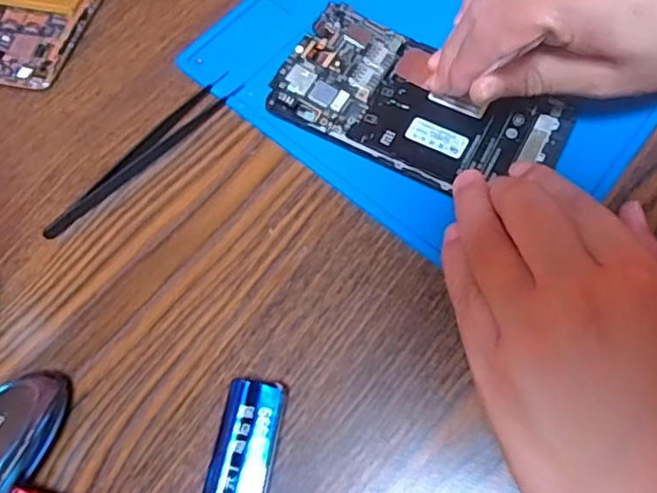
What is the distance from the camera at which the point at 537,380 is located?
0.22 metres

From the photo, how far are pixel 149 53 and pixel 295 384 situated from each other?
8.03 inches

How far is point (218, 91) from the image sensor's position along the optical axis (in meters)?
0.34

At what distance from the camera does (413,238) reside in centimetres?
29.0

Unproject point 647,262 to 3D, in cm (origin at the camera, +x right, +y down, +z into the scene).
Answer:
(12.0, 0.7, 21.8)

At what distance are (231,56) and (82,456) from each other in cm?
19.8

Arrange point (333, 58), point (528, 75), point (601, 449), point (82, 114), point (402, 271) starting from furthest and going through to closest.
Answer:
point (82, 114)
point (333, 58)
point (402, 271)
point (528, 75)
point (601, 449)

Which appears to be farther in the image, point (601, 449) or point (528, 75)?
point (528, 75)

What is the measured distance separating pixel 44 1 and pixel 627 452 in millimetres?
378

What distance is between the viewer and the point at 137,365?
0.30 meters

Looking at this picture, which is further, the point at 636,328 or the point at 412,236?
the point at 412,236

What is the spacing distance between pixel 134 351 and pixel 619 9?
252mm

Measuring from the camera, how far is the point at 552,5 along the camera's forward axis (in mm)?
218

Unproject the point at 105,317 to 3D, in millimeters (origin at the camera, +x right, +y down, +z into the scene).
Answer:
(-96, 29, 310)

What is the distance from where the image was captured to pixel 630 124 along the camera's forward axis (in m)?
0.28

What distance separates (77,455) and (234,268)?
9.3cm

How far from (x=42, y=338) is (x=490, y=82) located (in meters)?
0.23

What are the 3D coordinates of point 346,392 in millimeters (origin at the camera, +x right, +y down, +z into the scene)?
(10, 60, 276)

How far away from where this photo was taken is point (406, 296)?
0.28 meters

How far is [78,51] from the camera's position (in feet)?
1.21

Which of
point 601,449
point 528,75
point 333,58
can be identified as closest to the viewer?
point 601,449

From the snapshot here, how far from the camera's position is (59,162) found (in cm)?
34.4

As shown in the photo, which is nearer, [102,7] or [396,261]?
[396,261]
